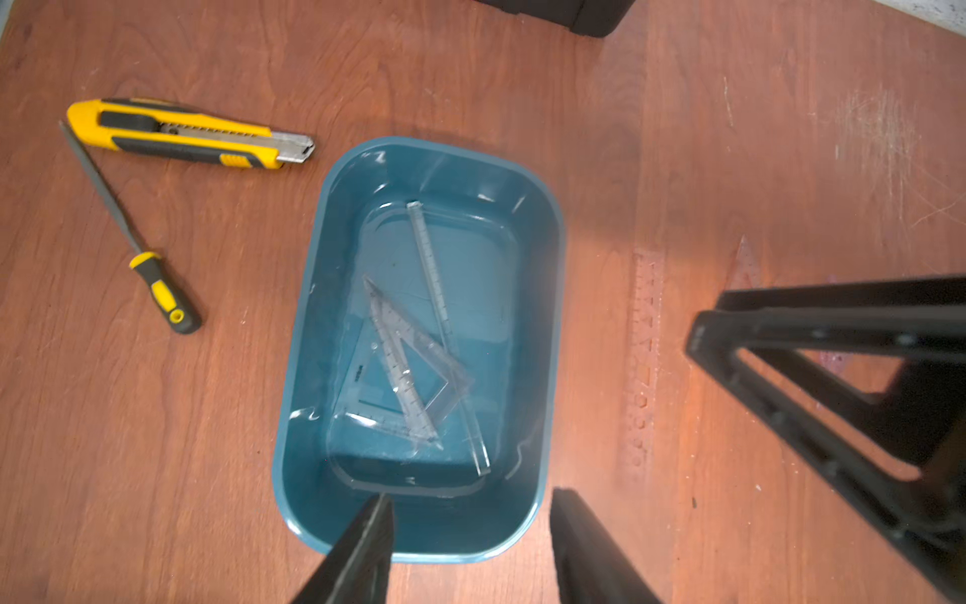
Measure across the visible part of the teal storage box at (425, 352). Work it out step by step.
Physical size ~ 16.7 cm
Edge pixels: (293, 337), (556, 367)
Apparent size = sqrt((556 - 293)**2 + (367 - 337)**2) = 265 px
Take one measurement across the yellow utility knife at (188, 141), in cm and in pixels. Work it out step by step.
Physical size ~ 3.6 cm
Edge pixels: (186, 159), (193, 109)
Apparent size = sqrt((193 - 186)**2 + (159 - 109)**2) = 50 px
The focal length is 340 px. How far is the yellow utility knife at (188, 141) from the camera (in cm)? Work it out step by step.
Depth = focal length * physical size / apparent size = 340 * 3.6 / 50 = 24.5 cm
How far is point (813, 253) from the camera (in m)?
0.354
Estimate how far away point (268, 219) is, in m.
0.270
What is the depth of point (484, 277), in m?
0.291
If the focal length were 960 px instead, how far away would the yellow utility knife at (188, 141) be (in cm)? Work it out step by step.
Depth = focal length * physical size / apparent size = 960 * 3.6 / 50 = 69.1 cm
